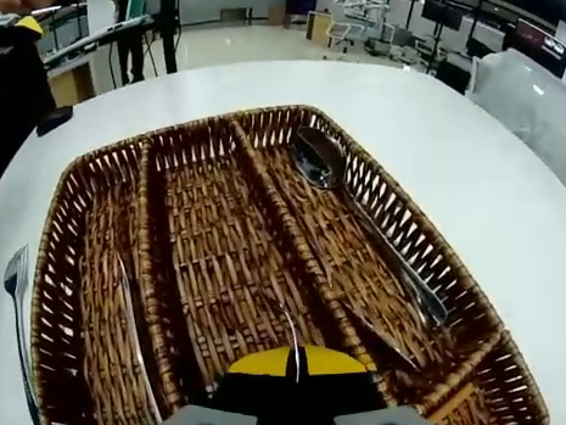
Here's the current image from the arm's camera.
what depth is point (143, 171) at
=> 17.0 centimetres
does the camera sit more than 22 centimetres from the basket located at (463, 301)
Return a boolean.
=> false
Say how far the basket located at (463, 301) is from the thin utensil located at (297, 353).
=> 10.5 centimetres
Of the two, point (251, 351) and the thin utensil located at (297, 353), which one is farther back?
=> point (251, 351)
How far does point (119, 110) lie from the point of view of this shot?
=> 36.2 centimetres
